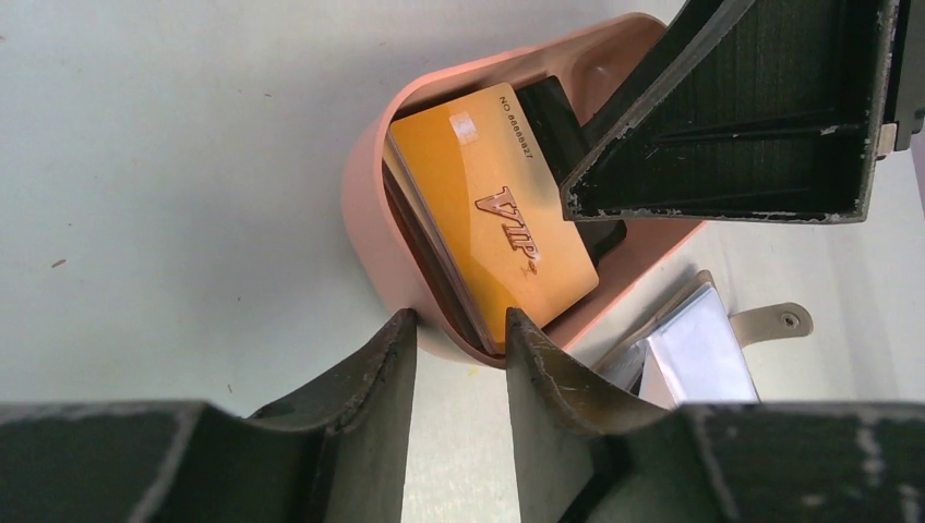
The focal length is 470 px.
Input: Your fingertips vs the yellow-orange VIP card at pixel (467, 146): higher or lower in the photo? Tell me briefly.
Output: In the photo, the fingertips appear lower than the yellow-orange VIP card at pixel (467, 146).
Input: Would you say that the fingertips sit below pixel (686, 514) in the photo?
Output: No.
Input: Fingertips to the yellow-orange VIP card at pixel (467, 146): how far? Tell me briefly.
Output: The fingertips are 5.9 cm from the yellow-orange VIP card.
